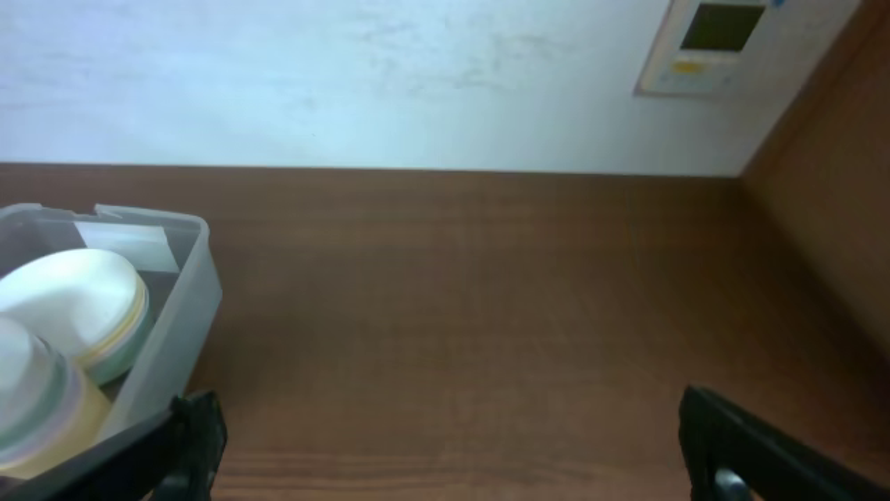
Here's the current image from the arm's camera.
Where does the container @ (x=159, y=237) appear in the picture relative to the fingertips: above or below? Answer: Above.
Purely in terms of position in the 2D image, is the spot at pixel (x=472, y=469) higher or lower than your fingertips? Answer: Lower.
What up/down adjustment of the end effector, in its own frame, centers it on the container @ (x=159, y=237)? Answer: 0.094m down.
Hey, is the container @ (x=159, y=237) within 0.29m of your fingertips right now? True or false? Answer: False.
